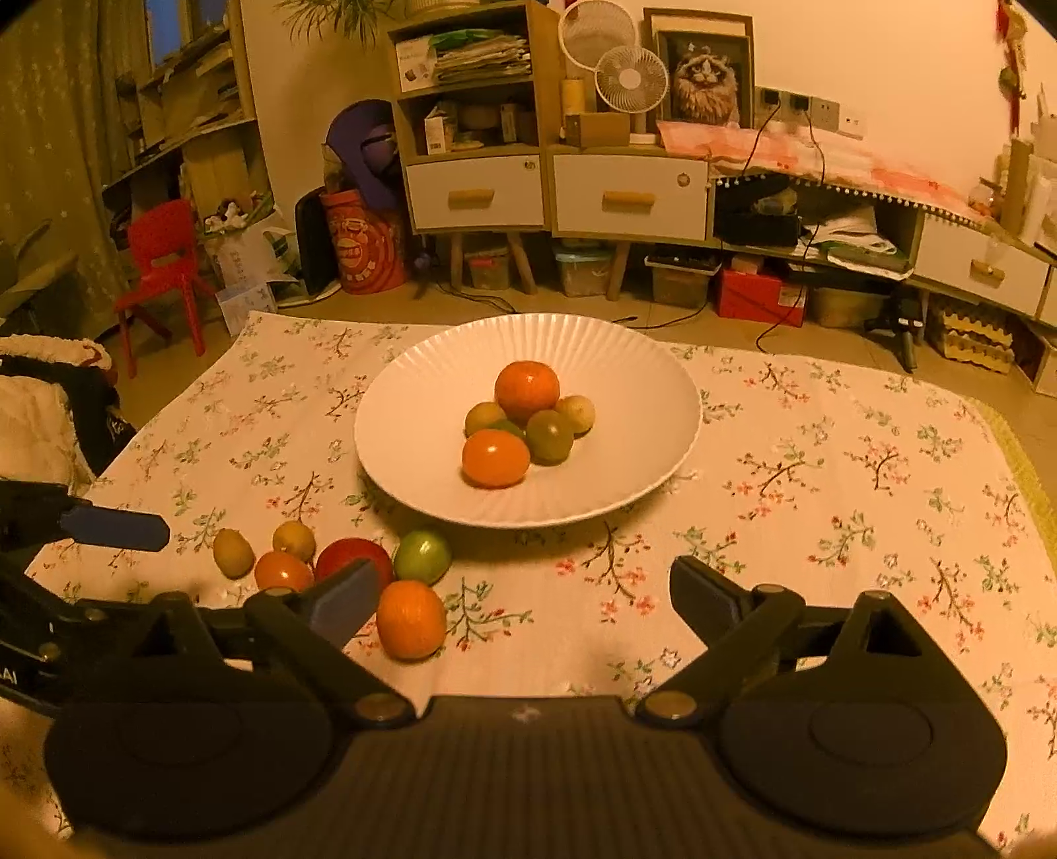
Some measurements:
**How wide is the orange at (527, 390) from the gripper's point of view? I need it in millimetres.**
approximately 42 millimetres

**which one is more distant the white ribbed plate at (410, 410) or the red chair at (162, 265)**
the red chair

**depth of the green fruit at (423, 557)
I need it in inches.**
approximately 9.3 inches

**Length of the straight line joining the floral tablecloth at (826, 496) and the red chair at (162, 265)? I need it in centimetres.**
approximately 194.5 centimetres

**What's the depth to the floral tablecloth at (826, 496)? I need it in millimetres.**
approximately 256 millimetres

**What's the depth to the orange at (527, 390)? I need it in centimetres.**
approximately 30.8 centimetres

